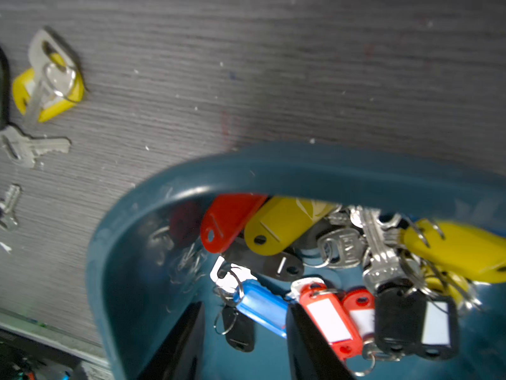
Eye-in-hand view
If the camera turned toward the yellow key located at (473, 254) and badly overshot, from which edge of the view would the yellow key located at (473, 254) leave, left or right?
=> left
Suppose a coordinate system puts the yellow key located at (473, 254) at a lower x than the red-tagged key located at (320, 302). Toward which image side, right or left, does x increase?
=> left
Tracing a straight line with your finger from the red-tagged key located at (320, 302) toward the black-tagged key located at (242, 334), do you move left or right?
=> left
